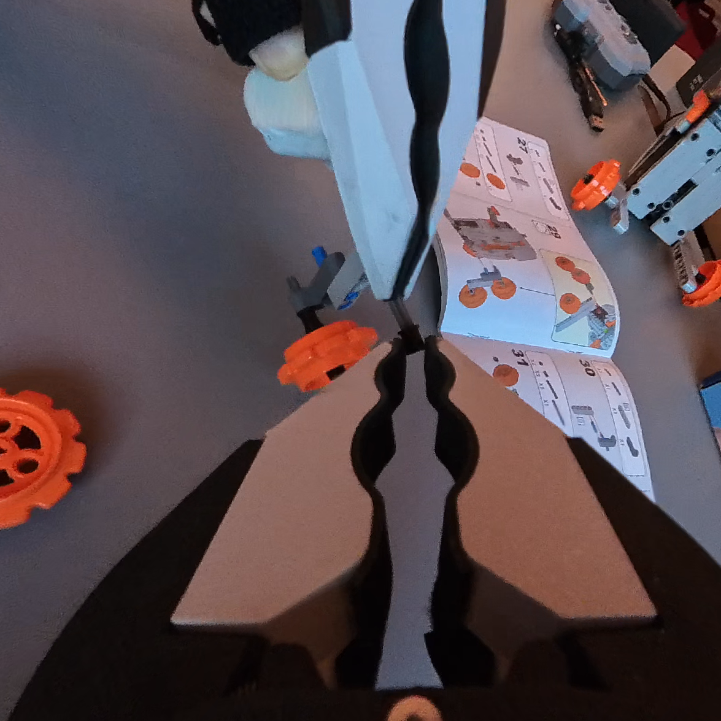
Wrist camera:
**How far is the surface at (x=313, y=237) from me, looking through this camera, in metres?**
About 0.241 m.

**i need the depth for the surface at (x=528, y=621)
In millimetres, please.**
About 61 mm.

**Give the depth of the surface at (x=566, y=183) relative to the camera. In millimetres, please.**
That's 357 mm.

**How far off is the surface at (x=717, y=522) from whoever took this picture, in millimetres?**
Around 264 mm.

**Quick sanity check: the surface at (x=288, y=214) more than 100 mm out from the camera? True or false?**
true

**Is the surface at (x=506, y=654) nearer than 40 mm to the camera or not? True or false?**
false

